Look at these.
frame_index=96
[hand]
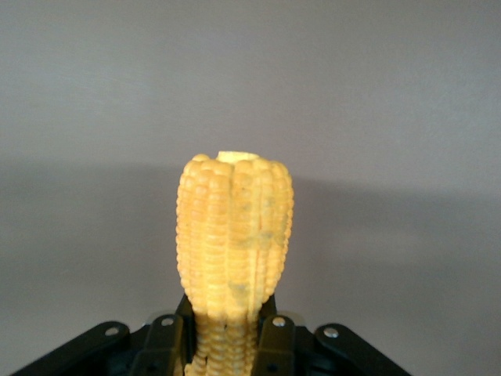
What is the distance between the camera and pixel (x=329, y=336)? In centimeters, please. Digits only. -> 10.6
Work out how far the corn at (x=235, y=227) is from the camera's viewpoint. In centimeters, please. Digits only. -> 11.4
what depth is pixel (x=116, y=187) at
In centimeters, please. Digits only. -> 26.0
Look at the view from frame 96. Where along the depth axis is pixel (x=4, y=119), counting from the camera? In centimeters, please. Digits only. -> 25.4
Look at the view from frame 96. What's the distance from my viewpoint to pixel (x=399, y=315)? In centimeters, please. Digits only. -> 26.8
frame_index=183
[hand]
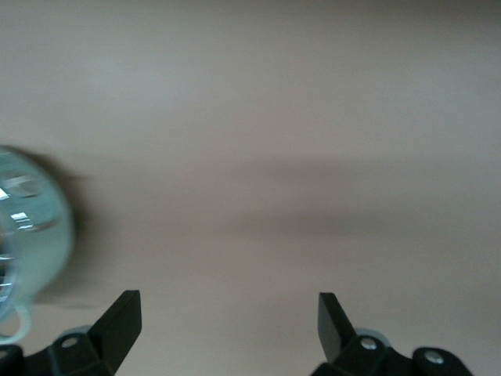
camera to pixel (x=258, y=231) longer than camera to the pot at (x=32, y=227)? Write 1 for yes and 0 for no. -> 1
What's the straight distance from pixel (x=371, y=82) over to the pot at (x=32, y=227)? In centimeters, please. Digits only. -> 51.4
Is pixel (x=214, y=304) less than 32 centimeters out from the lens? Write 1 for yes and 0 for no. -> 0
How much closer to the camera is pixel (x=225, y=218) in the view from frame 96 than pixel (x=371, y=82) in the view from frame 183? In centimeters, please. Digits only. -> 33.7
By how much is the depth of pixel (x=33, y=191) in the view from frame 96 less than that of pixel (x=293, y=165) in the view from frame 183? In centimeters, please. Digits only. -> 21.5
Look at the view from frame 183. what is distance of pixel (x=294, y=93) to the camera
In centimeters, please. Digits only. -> 45.3
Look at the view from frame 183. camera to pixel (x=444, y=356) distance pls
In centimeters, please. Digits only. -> 9.4
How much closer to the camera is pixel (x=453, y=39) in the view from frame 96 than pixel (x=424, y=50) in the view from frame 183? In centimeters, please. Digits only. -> 21.1
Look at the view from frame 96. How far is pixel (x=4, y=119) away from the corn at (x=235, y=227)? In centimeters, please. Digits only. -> 25.7
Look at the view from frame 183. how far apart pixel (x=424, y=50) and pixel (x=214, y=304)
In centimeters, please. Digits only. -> 52.6
